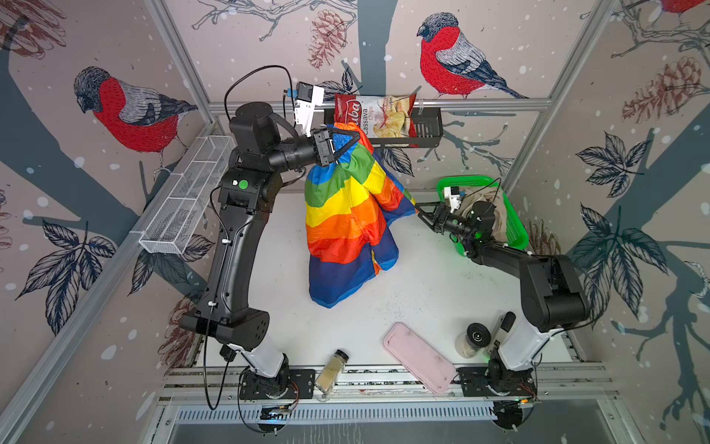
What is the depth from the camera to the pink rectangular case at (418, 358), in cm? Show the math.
Actual size ≈ 8.6 cm
Opposite edges: (408, 370), (428, 347)
Apparent size = √((428 - 408)² + (370 - 347)²) = 30 px
Focal length ≈ 270 px
Distance = focal length × actual size / apparent size = 270 × 8.6 / 30 = 77.4 cm
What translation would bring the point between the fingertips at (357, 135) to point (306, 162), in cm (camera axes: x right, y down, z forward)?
-9.5, 6.5, -4.3
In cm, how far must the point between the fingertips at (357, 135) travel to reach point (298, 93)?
13.7
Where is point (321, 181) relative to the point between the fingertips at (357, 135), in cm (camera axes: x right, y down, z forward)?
-8.3, 8.6, 6.9
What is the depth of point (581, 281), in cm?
84.7
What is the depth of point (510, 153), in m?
1.14
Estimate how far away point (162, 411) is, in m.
0.71
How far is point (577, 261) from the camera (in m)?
0.86
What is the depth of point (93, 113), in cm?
58.0
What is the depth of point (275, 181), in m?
0.46
